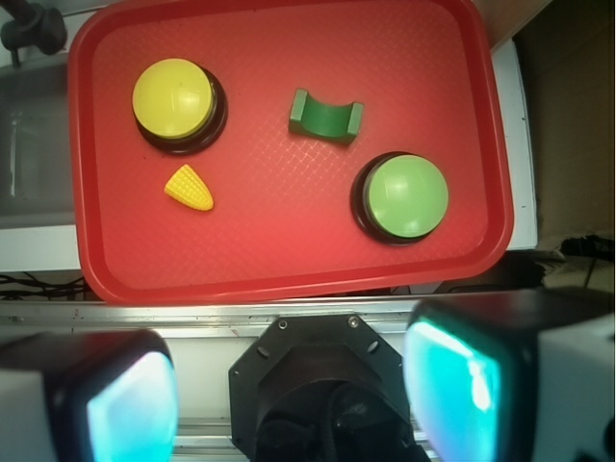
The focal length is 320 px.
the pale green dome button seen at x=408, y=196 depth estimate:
24.9 centimetres
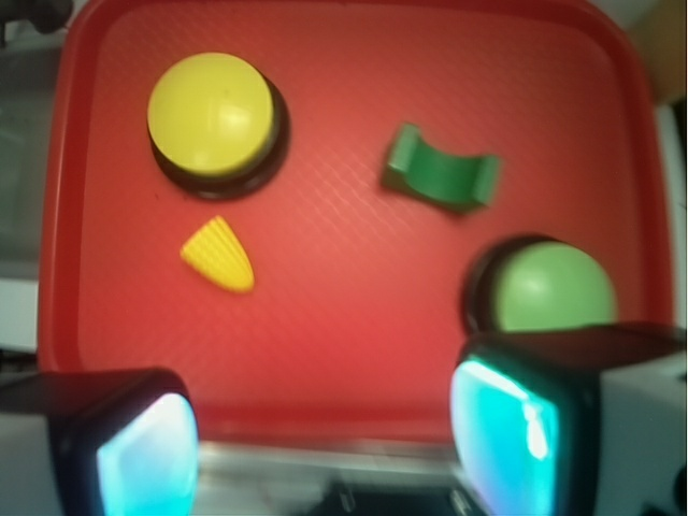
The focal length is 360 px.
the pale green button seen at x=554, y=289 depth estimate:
18.0 centimetres
